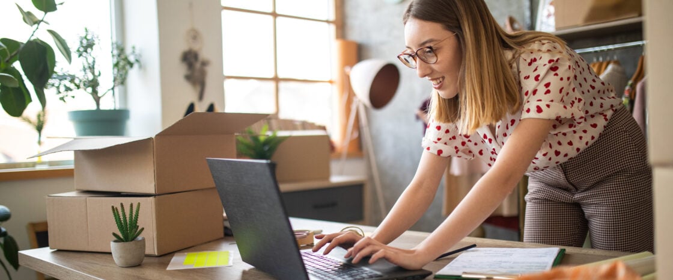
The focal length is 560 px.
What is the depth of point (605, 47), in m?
2.931
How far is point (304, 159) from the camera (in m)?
3.078
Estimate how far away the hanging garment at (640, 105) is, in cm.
253.3
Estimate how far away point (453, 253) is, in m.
1.237
